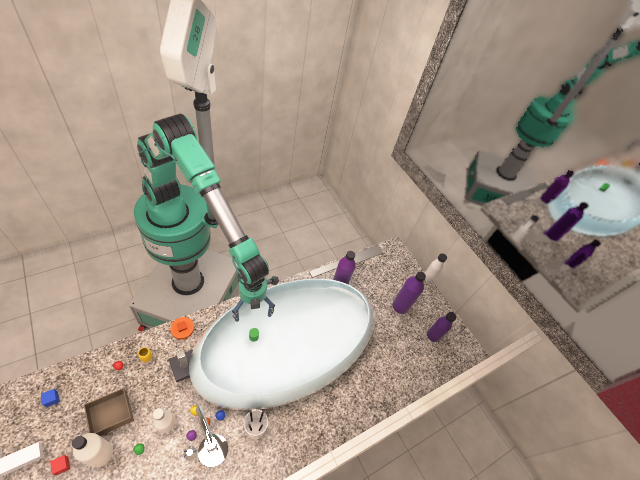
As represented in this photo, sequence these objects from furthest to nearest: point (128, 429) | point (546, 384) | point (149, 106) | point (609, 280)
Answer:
point (149, 106) > point (546, 384) > point (609, 280) > point (128, 429)

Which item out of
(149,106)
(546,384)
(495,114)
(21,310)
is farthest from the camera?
(21,310)

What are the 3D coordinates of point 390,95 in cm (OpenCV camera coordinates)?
(45.5, -93.3, 250.9)

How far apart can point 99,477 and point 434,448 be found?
1.854 meters

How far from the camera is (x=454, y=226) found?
2.307m

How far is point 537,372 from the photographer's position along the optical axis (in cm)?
213.3

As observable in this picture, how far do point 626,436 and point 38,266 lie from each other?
140.67 inches

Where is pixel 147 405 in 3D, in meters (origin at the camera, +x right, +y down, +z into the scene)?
(-0.679, 0.651, 1.529)

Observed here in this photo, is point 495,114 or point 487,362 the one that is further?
point 495,114

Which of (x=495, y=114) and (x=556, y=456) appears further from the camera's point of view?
(x=556, y=456)

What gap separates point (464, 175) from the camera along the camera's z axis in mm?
2134

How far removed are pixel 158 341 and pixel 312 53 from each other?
2053mm

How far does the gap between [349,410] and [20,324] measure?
7.194 ft

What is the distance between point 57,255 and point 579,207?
3.198 meters

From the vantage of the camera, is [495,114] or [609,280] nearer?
[609,280]

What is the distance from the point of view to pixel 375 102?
2.667 m

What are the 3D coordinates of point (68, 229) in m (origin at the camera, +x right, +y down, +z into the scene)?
(-1.796, -0.075, 2.774)

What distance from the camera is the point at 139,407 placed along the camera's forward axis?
1.520 metres

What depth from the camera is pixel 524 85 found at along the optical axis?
1684 mm

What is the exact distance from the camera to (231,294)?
8.795 ft

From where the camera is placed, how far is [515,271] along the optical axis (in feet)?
6.648

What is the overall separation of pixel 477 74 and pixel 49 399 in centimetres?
229.3

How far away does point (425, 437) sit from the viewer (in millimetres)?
2422
